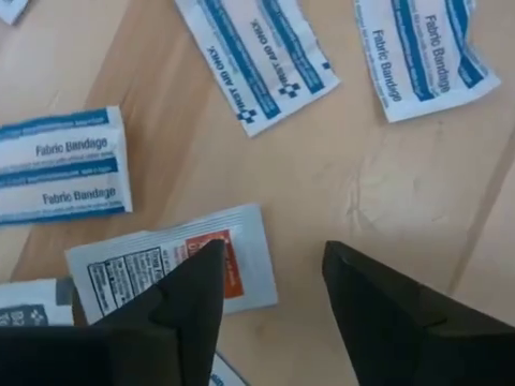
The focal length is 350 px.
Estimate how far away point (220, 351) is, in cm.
11.0
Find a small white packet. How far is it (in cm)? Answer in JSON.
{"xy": [33, 303], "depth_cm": 11.5}
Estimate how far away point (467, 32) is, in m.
0.105
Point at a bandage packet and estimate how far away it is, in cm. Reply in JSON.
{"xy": [255, 38], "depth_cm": 11.0}
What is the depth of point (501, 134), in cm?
10.4
